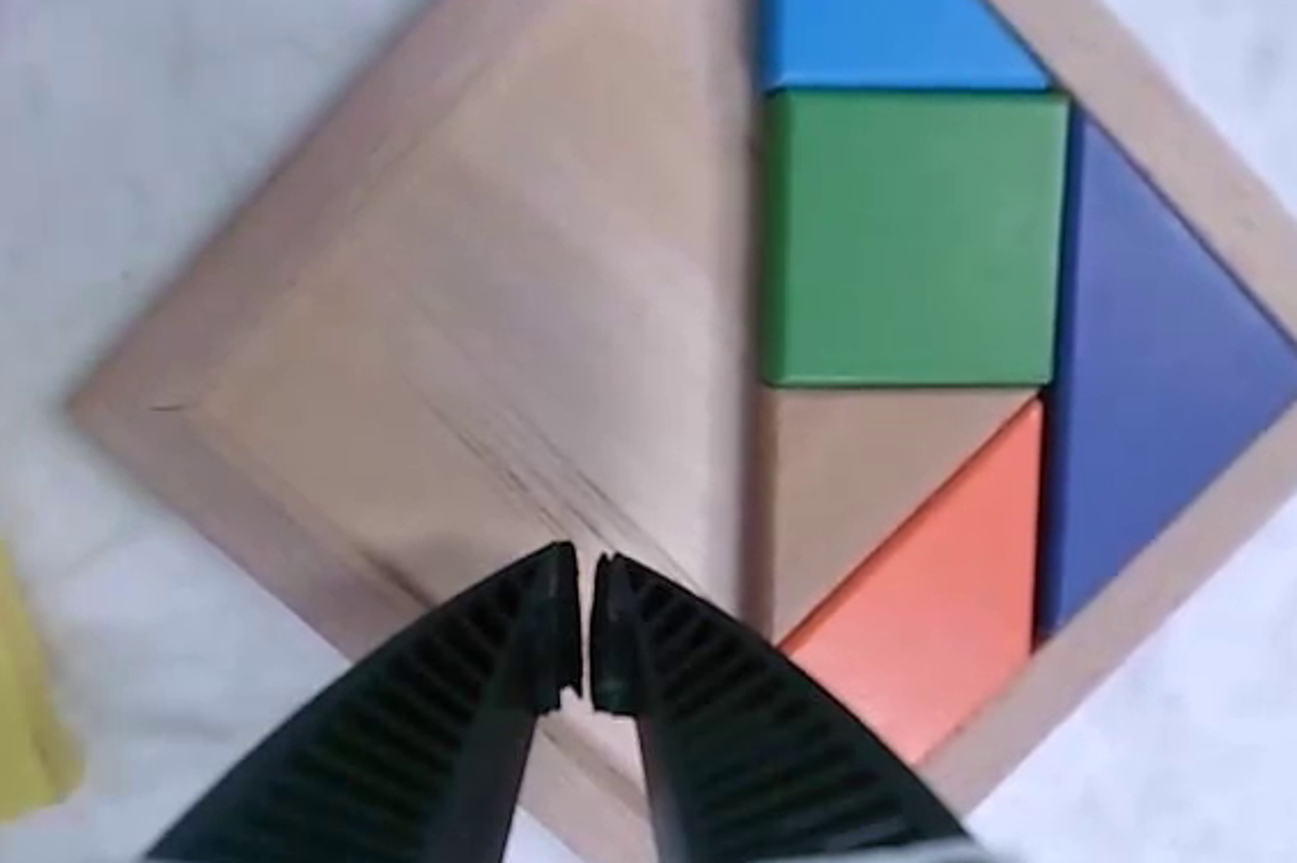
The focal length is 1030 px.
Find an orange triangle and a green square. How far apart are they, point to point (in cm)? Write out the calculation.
Orange triangle: at (921, 634), depth ≈ 13.2 cm
Green square: at (912, 200), depth ≈ 12.5 cm
Offset across the image ≈ 5.4 cm
Depth offset = 13.2 - 12.5 = 0.7 cm
Distance = √(offset across the image² + depth offset²) = √(5.4² + 0.7²) = 5.4 cm
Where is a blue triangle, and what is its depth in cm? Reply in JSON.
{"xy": [866, 5], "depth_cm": 12.2}
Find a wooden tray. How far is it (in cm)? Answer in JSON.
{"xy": [457, 350], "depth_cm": 13.0}
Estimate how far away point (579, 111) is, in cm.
12.8
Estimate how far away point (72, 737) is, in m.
0.135
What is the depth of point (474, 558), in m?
0.134
